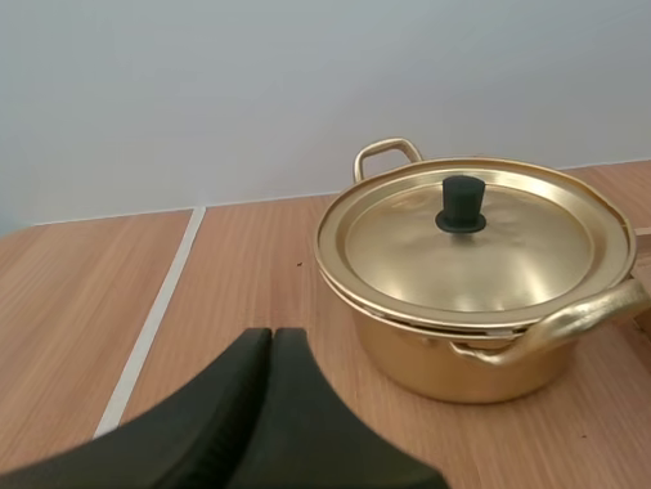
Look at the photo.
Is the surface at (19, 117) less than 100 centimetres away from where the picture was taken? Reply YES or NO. YES
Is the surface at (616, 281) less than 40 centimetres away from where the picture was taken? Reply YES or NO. YES
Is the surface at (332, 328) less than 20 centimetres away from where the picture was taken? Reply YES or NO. NO
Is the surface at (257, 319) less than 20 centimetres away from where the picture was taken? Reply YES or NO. NO
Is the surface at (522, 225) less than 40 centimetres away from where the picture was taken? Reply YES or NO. YES
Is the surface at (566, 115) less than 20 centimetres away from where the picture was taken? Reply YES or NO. NO
